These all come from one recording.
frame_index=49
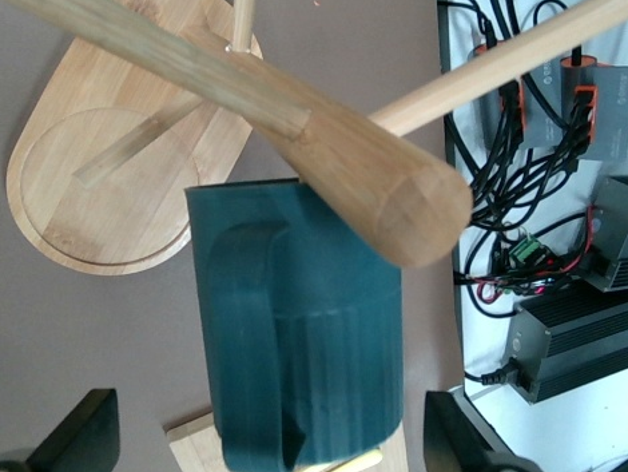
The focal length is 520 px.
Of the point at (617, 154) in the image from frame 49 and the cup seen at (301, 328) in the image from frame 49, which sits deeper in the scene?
The point at (617, 154) in the image from frame 49

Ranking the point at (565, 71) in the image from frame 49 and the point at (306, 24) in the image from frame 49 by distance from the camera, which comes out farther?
The point at (565, 71) in the image from frame 49

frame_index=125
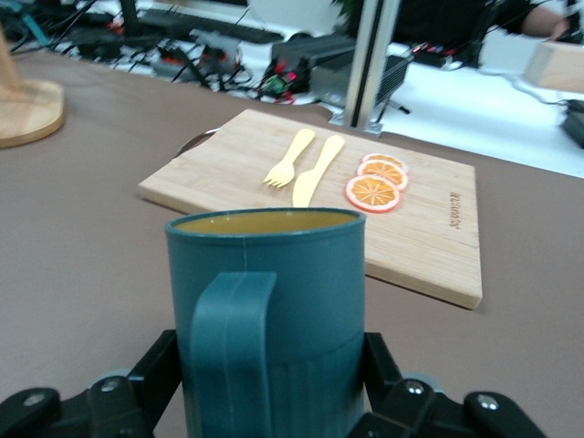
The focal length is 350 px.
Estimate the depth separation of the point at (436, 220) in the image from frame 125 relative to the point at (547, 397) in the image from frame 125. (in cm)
11.8cm

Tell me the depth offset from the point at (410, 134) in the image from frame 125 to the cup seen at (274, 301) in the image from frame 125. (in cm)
-47.3cm

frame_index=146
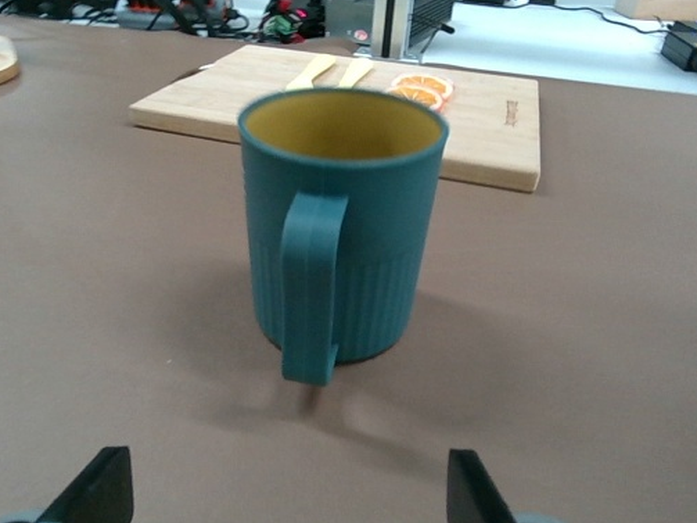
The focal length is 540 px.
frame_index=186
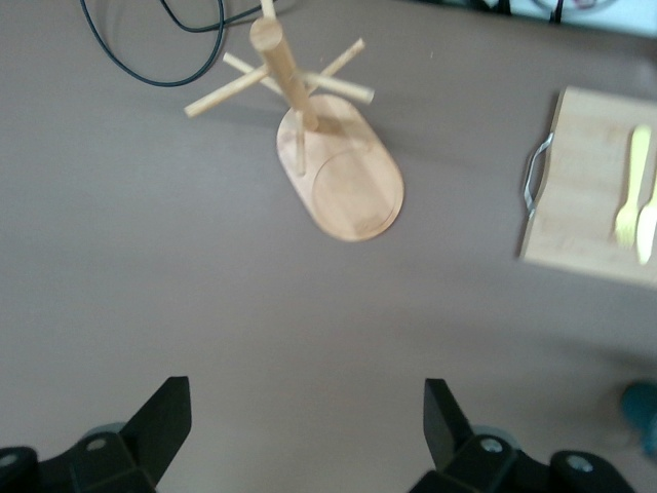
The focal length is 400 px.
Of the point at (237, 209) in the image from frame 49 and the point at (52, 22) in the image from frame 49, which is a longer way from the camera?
The point at (237, 209) in the image from frame 49

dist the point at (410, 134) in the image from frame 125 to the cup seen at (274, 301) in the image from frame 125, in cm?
53.9cm

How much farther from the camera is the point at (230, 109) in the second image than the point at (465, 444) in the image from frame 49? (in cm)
43.7cm

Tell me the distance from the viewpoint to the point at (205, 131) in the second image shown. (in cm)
49.0cm

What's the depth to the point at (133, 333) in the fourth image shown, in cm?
61.3cm

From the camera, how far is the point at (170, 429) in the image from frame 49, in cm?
49.5cm

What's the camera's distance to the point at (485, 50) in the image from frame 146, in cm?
77.6cm

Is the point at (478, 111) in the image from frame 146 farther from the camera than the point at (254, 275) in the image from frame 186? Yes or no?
No

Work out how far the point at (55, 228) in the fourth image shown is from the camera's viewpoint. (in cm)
60.5cm

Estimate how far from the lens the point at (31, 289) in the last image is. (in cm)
61.6cm

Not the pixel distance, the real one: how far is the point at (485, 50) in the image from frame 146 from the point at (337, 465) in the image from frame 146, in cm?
72.1cm

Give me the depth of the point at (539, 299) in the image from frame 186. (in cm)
57.6cm

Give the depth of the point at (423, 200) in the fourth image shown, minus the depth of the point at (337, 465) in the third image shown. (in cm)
38.2cm

